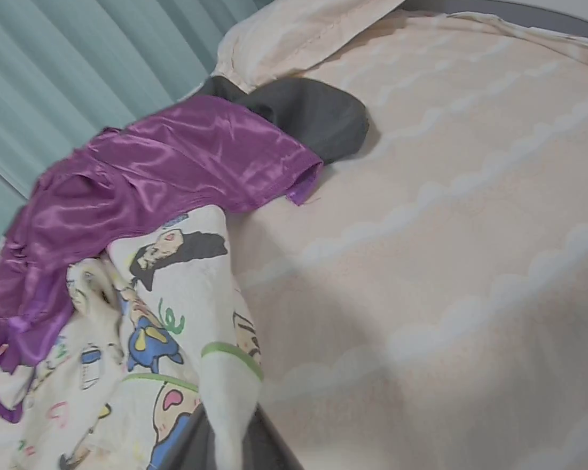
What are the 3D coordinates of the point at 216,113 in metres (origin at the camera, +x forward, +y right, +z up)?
(0.239, -0.067, 0.114)

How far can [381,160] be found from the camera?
0.224 meters

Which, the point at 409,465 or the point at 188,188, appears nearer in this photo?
the point at 409,465

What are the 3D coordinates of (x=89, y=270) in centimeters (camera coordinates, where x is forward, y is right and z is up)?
(16.2, -14.5, -2.4)

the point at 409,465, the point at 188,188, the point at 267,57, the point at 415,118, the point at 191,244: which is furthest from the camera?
the point at 267,57

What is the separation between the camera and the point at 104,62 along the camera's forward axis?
3.122ft

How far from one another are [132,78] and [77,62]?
278 mm

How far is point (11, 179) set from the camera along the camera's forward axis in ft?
3.401

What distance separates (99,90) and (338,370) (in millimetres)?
1482

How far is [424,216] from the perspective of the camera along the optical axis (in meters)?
0.175

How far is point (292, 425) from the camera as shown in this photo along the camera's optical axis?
0.119m

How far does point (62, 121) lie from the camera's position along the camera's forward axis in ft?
3.331

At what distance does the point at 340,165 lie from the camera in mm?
239

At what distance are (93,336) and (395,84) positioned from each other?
393mm

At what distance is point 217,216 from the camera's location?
0.160 meters

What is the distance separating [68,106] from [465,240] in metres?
1.571

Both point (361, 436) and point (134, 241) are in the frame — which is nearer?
point (361, 436)

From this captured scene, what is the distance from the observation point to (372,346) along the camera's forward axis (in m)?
0.134

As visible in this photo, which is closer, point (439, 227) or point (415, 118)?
point (439, 227)

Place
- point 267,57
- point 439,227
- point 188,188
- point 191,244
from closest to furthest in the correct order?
point 191,244 → point 439,227 → point 188,188 → point 267,57

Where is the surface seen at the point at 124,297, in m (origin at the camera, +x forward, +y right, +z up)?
(0.157, -0.111, -0.042)

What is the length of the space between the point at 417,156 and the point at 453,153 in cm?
2.8

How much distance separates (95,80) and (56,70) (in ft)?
0.680
